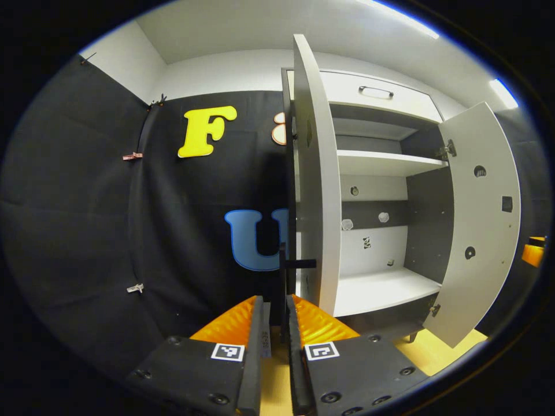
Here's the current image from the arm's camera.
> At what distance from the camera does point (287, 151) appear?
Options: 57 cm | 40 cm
40 cm
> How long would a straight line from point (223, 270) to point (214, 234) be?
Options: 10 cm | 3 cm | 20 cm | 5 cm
20 cm
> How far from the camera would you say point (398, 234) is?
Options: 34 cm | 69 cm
69 cm
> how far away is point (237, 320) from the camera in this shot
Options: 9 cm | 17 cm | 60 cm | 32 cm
9 cm
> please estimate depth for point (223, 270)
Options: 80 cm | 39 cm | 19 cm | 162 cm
80 cm
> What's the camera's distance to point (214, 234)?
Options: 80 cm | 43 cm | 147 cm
80 cm
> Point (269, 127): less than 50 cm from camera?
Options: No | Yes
No
